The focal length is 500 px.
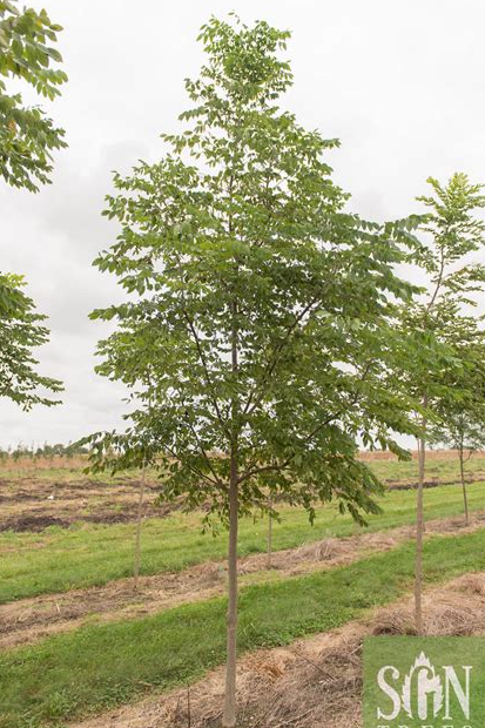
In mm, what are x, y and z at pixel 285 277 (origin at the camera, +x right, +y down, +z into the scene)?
(476, -946, 5517)

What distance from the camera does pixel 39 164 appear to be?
509cm

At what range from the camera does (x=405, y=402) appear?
5403 millimetres

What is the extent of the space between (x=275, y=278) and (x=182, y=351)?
51.1 inches

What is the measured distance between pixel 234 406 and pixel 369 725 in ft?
13.7

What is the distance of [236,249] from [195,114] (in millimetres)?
2656

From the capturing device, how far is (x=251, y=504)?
649 cm

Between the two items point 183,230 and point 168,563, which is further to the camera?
point 168,563

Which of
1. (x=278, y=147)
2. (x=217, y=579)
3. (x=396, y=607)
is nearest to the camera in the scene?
(x=278, y=147)

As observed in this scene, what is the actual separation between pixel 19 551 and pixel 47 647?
33.4ft

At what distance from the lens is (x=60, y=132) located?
5.13 m

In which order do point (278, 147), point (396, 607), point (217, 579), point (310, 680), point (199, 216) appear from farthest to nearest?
point (217, 579)
point (396, 607)
point (310, 680)
point (278, 147)
point (199, 216)

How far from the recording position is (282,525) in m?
21.8

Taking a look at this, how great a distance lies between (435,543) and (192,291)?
15.6 metres

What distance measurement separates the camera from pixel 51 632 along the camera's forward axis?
9.80 metres

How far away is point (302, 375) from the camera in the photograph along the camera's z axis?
217 inches

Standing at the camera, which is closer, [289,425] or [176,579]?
[289,425]

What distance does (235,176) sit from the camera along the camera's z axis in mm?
6138

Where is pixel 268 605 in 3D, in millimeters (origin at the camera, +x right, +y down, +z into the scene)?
(548, 5117, 10611)

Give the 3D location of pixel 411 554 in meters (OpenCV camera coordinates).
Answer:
(5.14, 5.80, 15.29)

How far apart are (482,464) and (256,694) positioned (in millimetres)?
56524

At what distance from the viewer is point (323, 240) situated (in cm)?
503

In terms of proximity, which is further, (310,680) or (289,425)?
(310,680)
